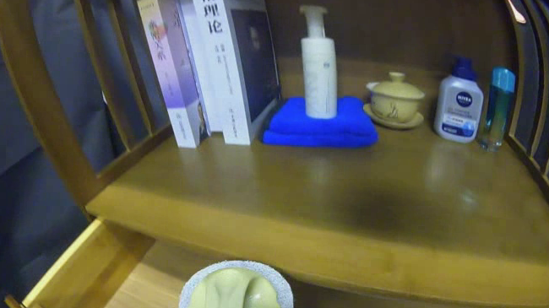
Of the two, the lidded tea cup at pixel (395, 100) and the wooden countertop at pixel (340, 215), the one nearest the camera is the wooden countertop.
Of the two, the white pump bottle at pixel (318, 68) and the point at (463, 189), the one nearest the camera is the point at (463, 189).
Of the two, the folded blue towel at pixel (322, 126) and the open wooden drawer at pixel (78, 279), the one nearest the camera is the open wooden drawer.
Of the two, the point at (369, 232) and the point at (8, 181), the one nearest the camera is the point at (369, 232).
